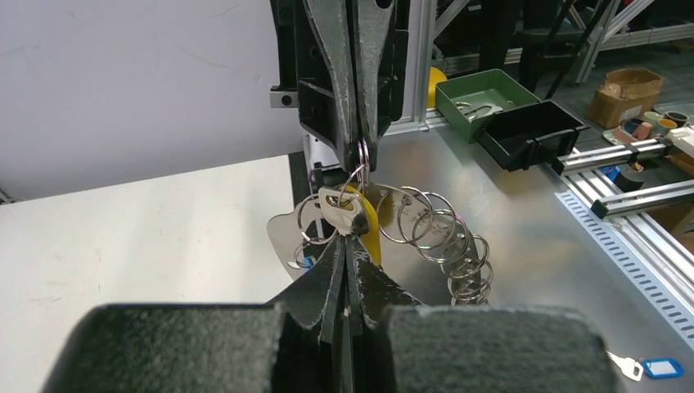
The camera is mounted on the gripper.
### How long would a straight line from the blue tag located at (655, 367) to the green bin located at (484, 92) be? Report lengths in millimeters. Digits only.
706

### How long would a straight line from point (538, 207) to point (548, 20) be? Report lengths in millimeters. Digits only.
1431

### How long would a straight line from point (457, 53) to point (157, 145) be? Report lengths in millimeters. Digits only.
2171

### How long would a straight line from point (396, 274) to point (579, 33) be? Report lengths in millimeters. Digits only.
1704

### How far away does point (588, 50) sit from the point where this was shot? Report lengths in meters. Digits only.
2.397

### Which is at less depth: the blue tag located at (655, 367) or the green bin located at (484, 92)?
blue tag

